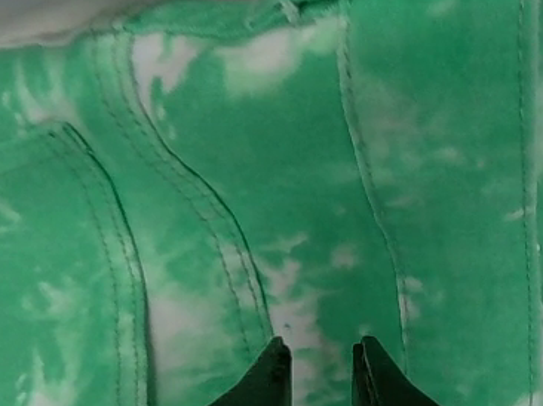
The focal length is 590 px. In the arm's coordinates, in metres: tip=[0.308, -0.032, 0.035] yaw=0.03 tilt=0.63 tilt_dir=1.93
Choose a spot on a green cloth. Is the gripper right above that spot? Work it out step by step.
Green cloth: at (91, 218)
Where the gripper would land: (341, 311)
Gap right in the picture ≈ -0.077 m
Gap up in the picture ≈ 0.027 m
Picture right, in the arm's axes = (cos(yaw), sin(yaw)) = (cos(0.03), sin(0.03)) = (1.000, 0.030)
Picture up, in the arm's axes = (-sin(yaw), cos(yaw)) = (-0.030, 1.000)
Move = gap right × picture right + gap up × picture up = -0.077 × (1.000, 0.030) + 0.027 × (-0.030, 1.000) = (-0.078, 0.025) m
Goal = tip + move = (0.308, -0.032) + (-0.078, 0.025) = (0.230, -0.007) m
Distance to move = √((-0.078)² + 0.025²) = 0.082 m
Lined up (within 0.02 m)? 0.082 ≥ 0.02, so no
